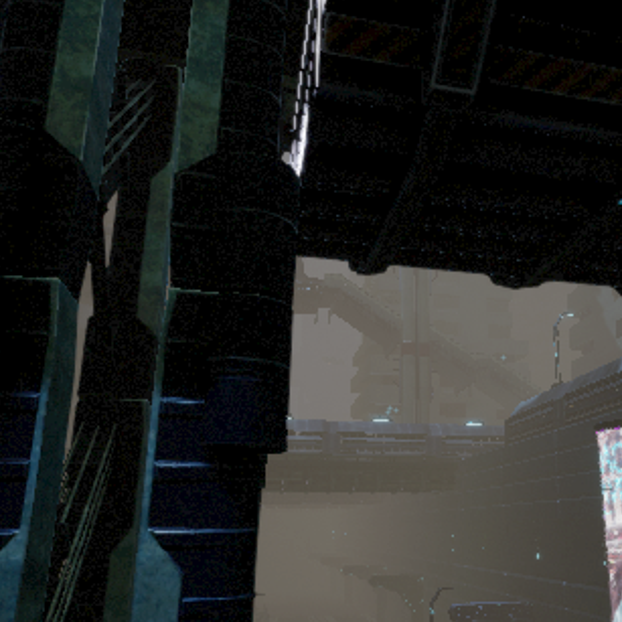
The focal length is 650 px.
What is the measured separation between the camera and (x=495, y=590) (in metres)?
30.3

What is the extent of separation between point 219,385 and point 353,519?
7340cm

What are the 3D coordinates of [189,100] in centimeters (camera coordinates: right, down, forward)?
(-51, -93, 312)

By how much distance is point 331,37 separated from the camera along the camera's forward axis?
3.26m

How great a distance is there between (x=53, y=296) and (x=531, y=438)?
89.8 ft

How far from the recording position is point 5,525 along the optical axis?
2500 mm

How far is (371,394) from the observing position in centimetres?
6264

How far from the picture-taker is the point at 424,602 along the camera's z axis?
1656 inches

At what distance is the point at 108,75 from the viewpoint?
3.37 meters

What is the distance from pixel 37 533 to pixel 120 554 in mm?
2492

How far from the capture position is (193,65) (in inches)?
125

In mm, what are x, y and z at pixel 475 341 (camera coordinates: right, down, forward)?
(17349, 3278, 65434)

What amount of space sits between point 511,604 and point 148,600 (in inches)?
1077

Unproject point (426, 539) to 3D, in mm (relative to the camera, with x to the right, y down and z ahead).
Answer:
(8132, 15920, 43150)

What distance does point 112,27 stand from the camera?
11.2ft

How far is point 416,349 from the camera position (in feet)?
165
